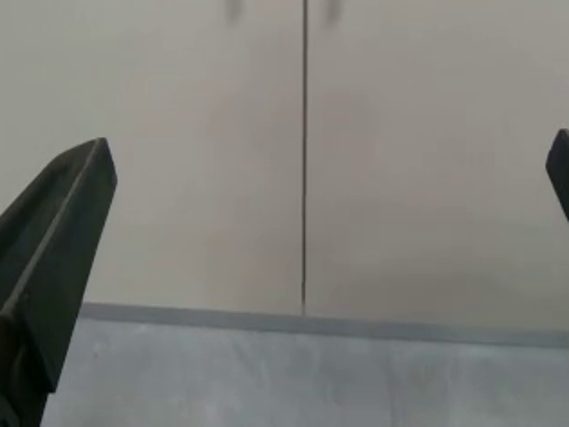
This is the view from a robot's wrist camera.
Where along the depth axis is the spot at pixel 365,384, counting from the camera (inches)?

31.2 inches

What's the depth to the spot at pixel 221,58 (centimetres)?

50.6 centimetres

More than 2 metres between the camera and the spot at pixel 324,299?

No

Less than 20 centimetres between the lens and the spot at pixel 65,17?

No

